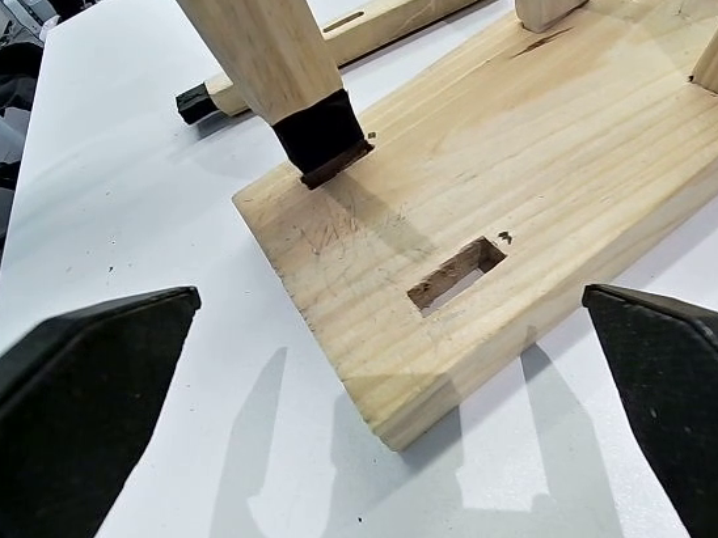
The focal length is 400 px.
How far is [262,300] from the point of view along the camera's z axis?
0.191 m

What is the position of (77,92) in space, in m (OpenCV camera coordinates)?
(-0.297, -0.187, 0.443)

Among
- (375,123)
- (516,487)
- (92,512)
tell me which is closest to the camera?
(92,512)

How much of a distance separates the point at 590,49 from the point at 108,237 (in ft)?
0.947

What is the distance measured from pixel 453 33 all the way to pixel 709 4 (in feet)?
0.471

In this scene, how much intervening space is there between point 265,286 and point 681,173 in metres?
0.171

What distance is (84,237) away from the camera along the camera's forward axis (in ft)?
0.897

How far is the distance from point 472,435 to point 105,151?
1.167 feet

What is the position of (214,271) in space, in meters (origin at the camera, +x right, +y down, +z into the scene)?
(-0.076, 0.001, 0.214)

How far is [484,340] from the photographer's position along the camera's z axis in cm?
11.4

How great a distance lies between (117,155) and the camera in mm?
329

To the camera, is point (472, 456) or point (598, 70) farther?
point (598, 70)

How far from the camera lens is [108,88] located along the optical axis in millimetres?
422

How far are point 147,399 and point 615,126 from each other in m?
0.166

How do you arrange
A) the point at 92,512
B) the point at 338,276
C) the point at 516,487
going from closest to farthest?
the point at 92,512 < the point at 516,487 < the point at 338,276

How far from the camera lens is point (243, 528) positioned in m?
0.136

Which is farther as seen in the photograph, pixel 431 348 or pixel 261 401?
pixel 261 401

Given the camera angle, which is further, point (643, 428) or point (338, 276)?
point (338, 276)

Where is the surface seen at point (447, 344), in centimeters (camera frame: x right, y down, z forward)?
(2.6, 2.3, 11.7)

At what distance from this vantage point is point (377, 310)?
13.2 centimetres

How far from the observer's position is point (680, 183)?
12.2cm

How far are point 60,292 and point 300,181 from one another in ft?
0.561

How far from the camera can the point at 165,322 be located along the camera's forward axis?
0.286 ft
